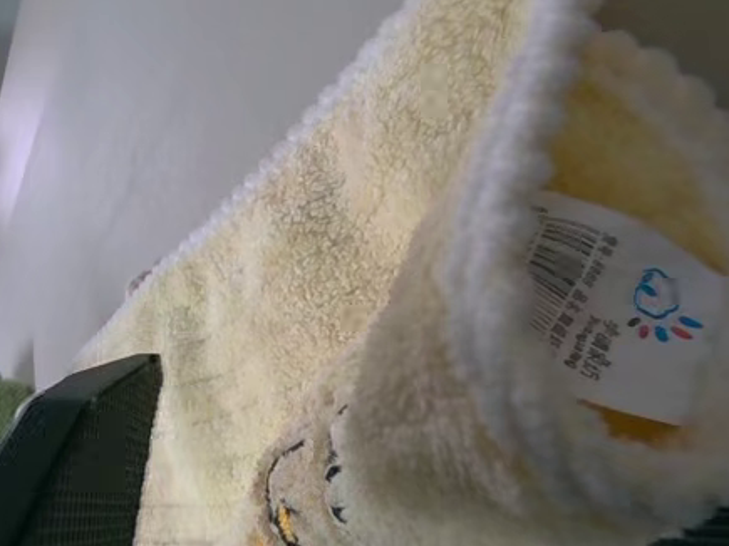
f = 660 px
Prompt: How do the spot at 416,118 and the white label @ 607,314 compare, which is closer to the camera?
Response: The white label @ 607,314.

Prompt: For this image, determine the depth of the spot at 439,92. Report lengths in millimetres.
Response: 105 millimetres.

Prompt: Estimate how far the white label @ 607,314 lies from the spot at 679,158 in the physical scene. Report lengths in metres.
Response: 0.02 metres.

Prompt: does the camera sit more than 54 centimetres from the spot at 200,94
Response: No.

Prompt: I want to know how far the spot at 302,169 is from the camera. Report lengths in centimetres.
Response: 14 centimetres.

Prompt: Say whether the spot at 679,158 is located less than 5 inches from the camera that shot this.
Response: Yes.

